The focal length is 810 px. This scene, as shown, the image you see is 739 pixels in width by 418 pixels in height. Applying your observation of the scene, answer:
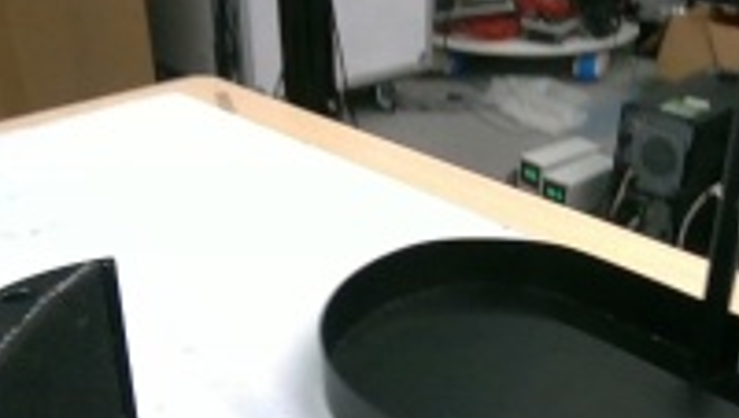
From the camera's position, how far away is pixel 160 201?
549mm

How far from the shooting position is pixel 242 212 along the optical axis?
0.530 metres

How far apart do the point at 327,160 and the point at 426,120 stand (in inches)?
82.15

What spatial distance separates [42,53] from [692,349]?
6.390ft

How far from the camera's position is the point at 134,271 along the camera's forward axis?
18.27 inches

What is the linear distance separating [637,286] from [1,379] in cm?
35.3

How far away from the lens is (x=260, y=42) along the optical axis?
2.205 m

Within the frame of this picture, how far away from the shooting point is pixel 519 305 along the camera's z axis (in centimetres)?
41.5

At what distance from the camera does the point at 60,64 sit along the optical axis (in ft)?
6.726

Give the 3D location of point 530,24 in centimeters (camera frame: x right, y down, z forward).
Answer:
(62.6, -71.0, 310.6)

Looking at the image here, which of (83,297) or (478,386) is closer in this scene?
(83,297)

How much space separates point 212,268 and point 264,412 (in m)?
0.135

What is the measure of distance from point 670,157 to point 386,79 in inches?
54.26

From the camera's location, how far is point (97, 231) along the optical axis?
20.19 inches

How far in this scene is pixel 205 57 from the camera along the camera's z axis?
8.255 feet

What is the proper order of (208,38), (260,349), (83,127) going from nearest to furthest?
(260,349)
(83,127)
(208,38)

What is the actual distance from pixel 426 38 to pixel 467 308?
2.534 meters

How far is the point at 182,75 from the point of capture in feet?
8.628

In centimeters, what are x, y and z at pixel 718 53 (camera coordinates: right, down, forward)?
(114.7, -50.8, 258.3)

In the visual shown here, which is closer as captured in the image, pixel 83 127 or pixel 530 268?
pixel 530 268

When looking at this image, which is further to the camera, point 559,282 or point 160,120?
point 160,120

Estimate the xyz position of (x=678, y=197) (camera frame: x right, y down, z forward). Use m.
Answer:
(0.649, -0.023, 1.647)

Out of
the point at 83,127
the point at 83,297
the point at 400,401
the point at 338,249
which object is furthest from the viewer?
the point at 83,127
